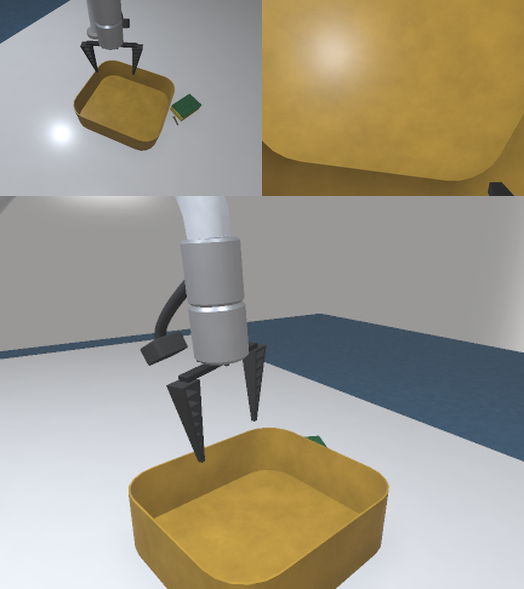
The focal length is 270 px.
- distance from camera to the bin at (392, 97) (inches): 11
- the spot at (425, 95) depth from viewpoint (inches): 11
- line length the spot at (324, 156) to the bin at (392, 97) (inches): 4
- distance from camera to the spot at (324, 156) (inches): 12
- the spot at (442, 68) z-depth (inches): 10
